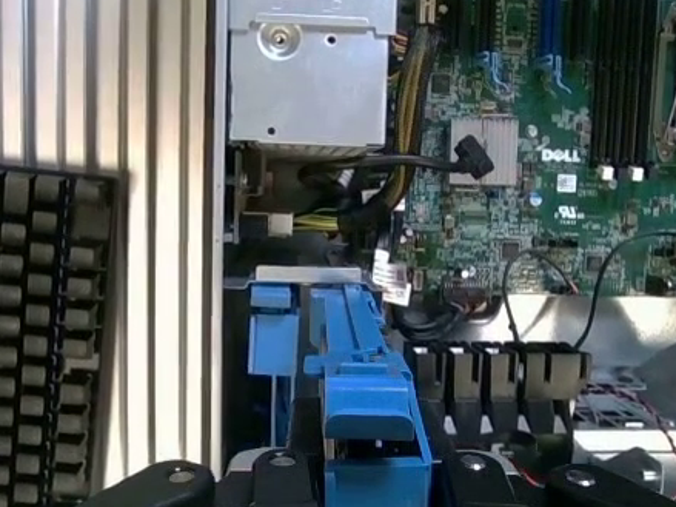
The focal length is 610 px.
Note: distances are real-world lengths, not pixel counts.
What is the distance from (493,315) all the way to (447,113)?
0.468ft

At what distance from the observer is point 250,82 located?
0.238 metres

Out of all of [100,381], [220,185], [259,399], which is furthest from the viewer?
[100,381]

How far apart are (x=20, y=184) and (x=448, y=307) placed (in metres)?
0.279

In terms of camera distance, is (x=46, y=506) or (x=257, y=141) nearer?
(x=257, y=141)

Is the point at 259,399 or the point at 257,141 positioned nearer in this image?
the point at 257,141

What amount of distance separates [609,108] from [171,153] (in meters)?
0.290

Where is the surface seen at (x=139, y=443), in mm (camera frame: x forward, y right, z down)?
(414, -137, 131)

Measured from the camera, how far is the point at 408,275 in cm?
40.2

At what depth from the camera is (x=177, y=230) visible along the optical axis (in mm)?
402

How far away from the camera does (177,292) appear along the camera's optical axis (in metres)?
0.405

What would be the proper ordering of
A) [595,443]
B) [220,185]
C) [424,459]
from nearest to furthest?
[424,459], [220,185], [595,443]

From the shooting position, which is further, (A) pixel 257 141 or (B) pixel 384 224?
(B) pixel 384 224

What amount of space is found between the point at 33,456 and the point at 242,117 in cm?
27.4

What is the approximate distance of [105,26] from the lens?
15.30 inches

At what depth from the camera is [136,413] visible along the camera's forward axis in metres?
0.411

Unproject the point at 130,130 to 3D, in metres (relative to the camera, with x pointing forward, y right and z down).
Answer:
(0.396, -0.138, -0.082)

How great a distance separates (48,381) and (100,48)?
0.217m

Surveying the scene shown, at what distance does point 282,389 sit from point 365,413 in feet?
0.591

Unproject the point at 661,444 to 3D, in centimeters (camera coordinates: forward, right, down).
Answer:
(34.3, 18.1, 10.7)

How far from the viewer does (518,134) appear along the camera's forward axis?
401 mm

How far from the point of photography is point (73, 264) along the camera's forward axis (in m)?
0.364

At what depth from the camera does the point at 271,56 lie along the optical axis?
0.238 metres
